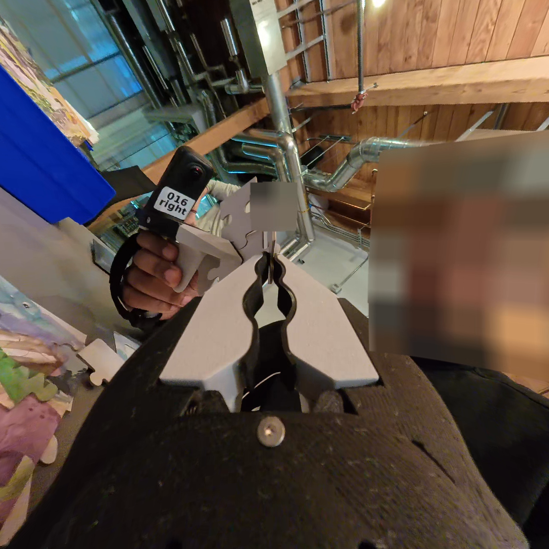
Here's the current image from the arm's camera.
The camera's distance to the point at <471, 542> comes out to 4 cm.
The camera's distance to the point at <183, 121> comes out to 395 cm.
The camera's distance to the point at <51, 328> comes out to 18 cm.
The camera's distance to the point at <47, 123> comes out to 29 cm.
